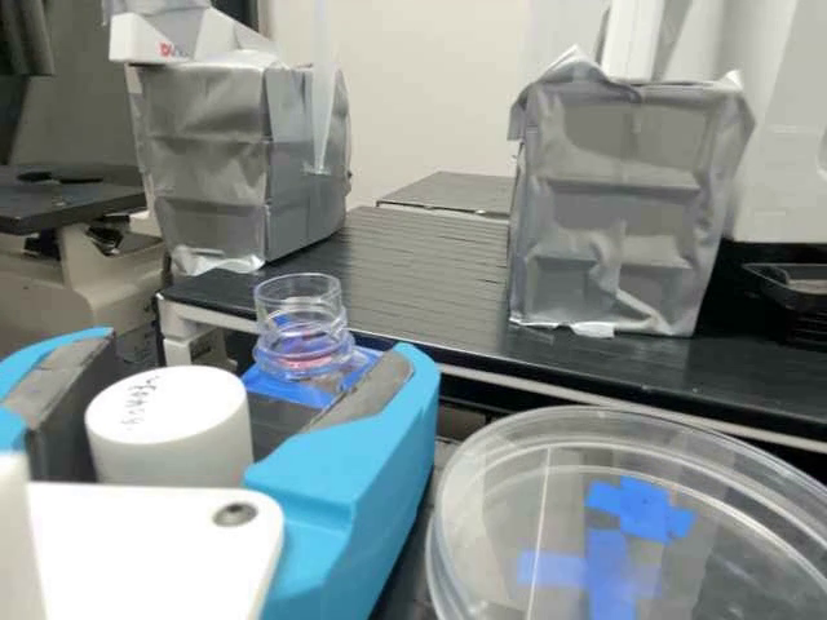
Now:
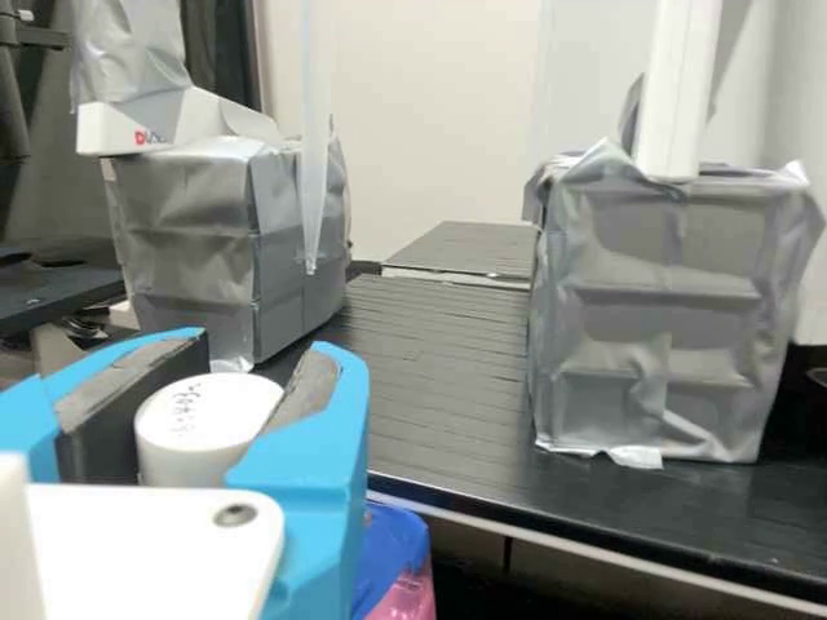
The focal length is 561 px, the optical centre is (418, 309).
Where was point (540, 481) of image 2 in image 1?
[513, 345]
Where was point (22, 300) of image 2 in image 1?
[51, 202]
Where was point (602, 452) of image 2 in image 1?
[565, 326]
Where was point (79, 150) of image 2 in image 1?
[111, 57]
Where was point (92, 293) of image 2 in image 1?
[112, 203]
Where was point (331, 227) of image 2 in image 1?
[335, 147]
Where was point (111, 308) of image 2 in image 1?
[131, 216]
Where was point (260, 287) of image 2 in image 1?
[271, 191]
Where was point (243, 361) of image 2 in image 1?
[255, 258]
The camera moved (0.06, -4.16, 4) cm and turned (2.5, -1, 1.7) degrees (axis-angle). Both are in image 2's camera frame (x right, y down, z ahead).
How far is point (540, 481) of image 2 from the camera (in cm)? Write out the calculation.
Match in image 1: (513, 345)
Lens distortion: small
With the camera's turn undone = (513, 345) rotated by (-2.5, 1, -1.7) degrees = (525, 367)
Parallax in y = 367 - 481 = -114 px
Pixels from centre = 367 - 309 = 58 px
Depth = (focal length × move down - pixels from centre × move ahead) / parallax = (561 × (-4.16) - 58 × 4) / (-114) = (-2333.76 - 232) / (-114) = -2565.76 / (-114) = 22.5 cm
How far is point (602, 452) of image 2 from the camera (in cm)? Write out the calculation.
Match in image 1: (565, 326)
Lens distortion: small
With the camera's turn undone = (565, 326) rotated by (-2.5, 1, -1.7) degrees = (577, 346)
Parallax in y = 346 - 452 = -106 px
Pixels from centre = 346 - 309 = 37 px
Depth = (focal length × move down - pixels from centre × move ahead) / parallax = (561 × (-4.16) - 37 × 4) / (-106) = (-2333.76 - 148) / (-106) = -2481.76 / (-106) = 23.4 cm
